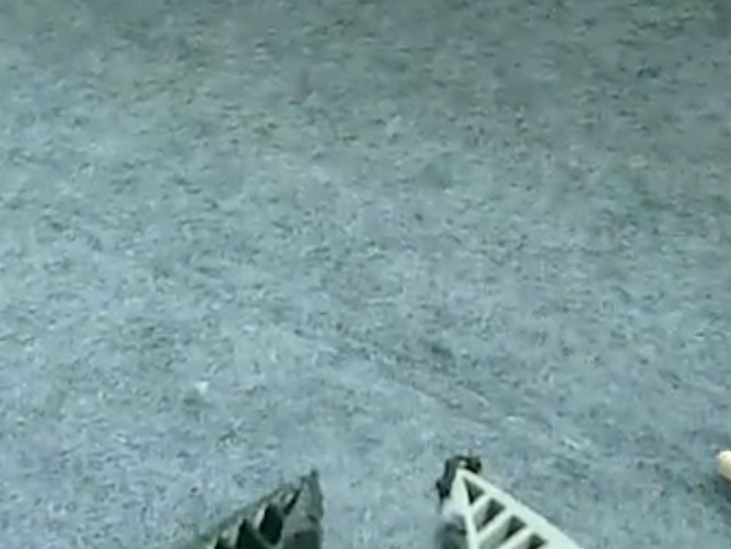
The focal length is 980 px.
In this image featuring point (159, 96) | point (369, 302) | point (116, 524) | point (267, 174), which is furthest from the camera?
point (159, 96)

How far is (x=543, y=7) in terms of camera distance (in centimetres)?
35.0

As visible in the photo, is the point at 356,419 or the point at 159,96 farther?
the point at 159,96

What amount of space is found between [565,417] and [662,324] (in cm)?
3.9

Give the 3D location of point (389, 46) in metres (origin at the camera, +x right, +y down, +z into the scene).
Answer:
(0.008, -0.077, 0.339)

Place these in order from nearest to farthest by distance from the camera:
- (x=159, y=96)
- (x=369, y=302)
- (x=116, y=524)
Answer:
(x=116, y=524) < (x=369, y=302) < (x=159, y=96)

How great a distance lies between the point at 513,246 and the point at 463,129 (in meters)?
0.053

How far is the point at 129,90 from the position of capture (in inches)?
13.01

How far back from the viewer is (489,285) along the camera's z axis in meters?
0.260

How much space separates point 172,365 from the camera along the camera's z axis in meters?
0.247

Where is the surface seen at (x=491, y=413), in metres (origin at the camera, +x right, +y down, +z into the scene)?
(0.030, 0.033, 0.231)

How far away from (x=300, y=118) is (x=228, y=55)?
0.045 metres

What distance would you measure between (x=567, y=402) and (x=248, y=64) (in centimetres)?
17.0

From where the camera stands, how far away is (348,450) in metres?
0.226

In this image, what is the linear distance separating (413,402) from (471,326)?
0.028 m

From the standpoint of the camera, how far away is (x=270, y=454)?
0.227 m

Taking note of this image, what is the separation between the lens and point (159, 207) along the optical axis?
0.290 meters

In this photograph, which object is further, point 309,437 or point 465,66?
point 465,66

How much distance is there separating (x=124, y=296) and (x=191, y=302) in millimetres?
19

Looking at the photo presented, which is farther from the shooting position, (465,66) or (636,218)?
(465,66)

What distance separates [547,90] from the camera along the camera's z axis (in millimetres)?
316

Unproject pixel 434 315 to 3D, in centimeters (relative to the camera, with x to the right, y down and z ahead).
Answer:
(1.8, 1.1, 25.3)

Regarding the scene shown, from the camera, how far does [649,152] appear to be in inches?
11.52
